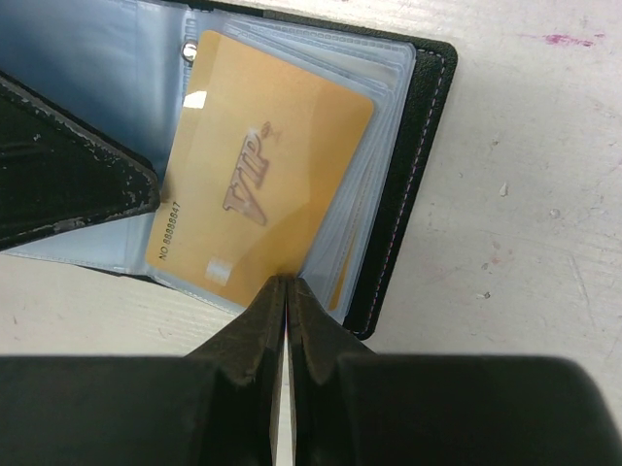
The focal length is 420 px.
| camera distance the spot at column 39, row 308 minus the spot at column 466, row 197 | 0.042 m. |
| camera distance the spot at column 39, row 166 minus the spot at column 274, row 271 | -0.036 m. |
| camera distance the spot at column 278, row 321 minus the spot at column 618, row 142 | -0.027 m. |
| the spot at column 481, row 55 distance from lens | 0.124 m. |
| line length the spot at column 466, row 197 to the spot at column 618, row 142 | 0.045 m. |
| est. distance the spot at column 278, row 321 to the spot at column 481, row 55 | 0.096 m. |
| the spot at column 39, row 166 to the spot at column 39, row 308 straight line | 0.098 m. |
